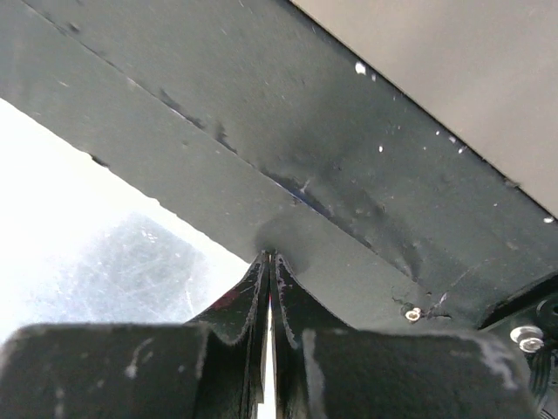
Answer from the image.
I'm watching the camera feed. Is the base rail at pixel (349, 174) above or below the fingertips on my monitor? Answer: Above.
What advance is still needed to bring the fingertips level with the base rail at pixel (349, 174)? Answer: Approximately 30 mm.
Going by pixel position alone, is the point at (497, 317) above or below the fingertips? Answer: Below.
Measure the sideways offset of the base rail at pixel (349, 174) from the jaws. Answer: 35 mm to the right.
